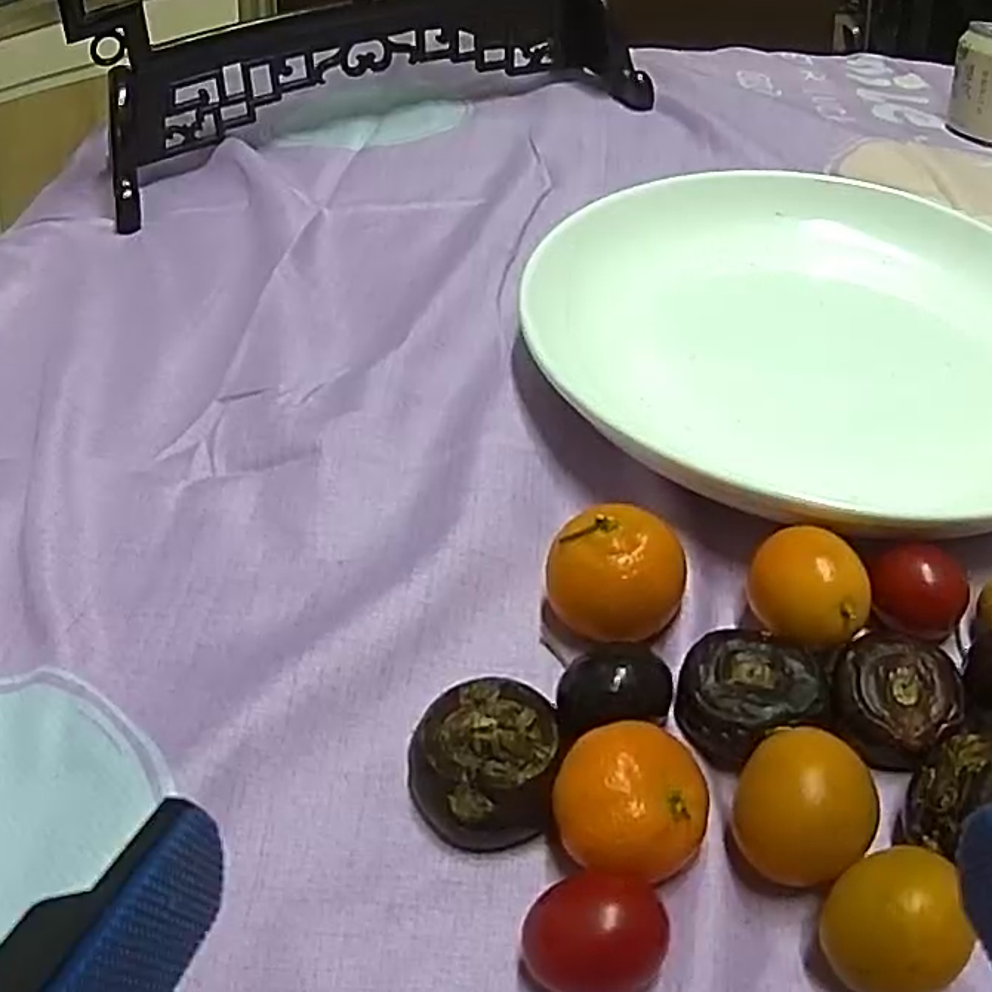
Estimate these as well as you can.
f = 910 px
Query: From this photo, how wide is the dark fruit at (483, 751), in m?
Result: 0.036
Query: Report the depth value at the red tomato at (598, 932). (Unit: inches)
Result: 7.0
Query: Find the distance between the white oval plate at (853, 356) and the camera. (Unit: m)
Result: 0.362
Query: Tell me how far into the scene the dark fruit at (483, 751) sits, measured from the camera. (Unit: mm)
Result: 210
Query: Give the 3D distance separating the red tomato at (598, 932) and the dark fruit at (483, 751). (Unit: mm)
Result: 53
